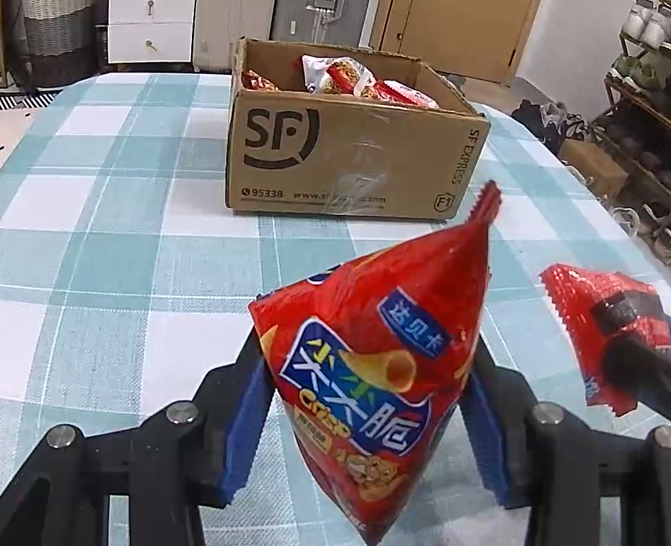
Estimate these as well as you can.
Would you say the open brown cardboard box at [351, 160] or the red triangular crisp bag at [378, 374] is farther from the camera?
the open brown cardboard box
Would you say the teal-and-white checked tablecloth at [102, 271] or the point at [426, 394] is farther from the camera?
the teal-and-white checked tablecloth at [102, 271]
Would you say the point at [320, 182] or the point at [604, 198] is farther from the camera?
the point at [604, 198]
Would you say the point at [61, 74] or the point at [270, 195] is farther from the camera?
the point at [61, 74]
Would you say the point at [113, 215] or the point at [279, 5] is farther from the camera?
the point at [279, 5]
